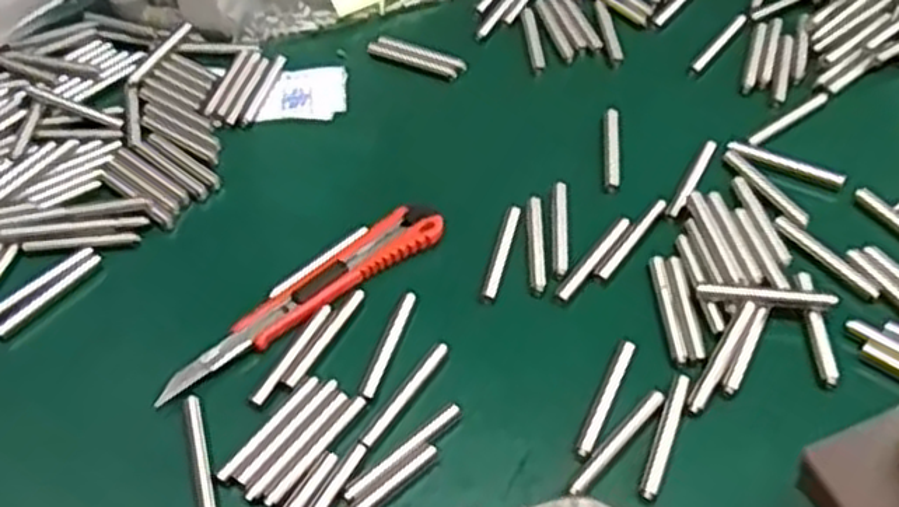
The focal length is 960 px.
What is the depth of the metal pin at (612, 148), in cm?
49.7
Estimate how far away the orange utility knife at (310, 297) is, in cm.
44.5
